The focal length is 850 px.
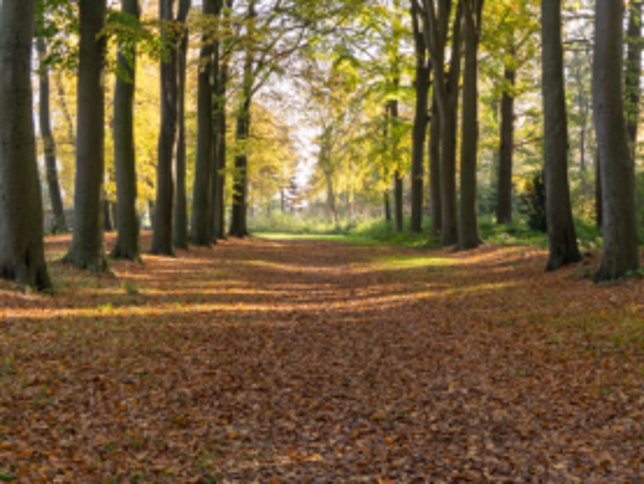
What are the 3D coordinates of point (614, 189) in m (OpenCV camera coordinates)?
(4.95, -0.88, 14.00)

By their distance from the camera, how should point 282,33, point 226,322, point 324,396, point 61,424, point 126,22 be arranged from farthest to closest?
point 282,33 > point 126,22 > point 226,322 > point 324,396 > point 61,424

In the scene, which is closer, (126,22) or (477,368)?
(477,368)

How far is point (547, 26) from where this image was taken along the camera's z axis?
16219 millimetres

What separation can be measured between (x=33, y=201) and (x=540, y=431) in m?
9.09

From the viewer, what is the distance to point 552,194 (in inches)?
665

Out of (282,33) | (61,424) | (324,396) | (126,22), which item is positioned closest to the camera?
(61,424)

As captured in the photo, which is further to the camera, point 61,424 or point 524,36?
point 524,36

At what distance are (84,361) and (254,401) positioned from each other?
2.12 metres

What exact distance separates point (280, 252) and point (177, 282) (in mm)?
14631

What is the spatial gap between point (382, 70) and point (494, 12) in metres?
4.38

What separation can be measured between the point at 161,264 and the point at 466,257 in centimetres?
793

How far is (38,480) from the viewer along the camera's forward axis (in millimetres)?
5432

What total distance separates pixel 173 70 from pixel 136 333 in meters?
12.5

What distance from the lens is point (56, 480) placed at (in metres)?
5.46

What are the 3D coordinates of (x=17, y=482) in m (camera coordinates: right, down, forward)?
(-1.85, 1.47, 5.37)

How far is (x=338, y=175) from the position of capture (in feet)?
183

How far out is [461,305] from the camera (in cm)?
1378

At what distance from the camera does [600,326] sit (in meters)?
10.6

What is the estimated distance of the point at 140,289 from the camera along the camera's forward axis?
15140 mm

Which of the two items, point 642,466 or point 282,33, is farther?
point 282,33

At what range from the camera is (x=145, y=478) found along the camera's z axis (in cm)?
565

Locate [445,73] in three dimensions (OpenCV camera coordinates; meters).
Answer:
(3.75, -5.08, 25.27)
